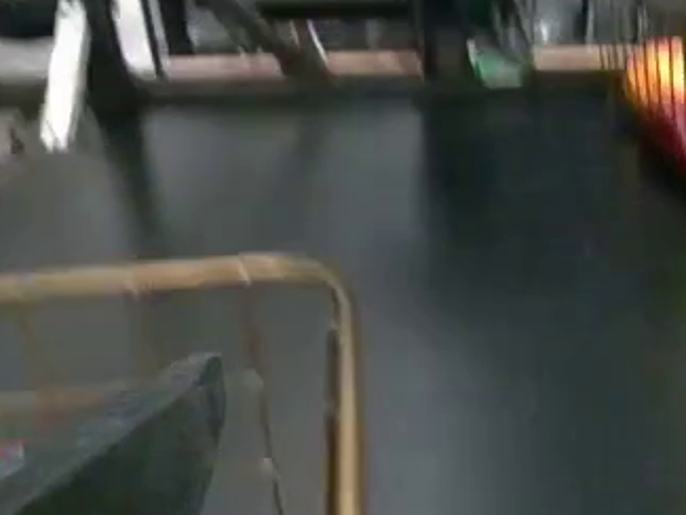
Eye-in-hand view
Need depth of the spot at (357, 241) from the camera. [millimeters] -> approximately 445 mm
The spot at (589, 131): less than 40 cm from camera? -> nope
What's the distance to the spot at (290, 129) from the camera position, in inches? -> approximately 25.7 in
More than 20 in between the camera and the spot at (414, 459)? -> nope
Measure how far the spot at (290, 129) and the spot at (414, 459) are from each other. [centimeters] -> approximately 43.2 cm
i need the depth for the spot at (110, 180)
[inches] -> approximately 22.8 in
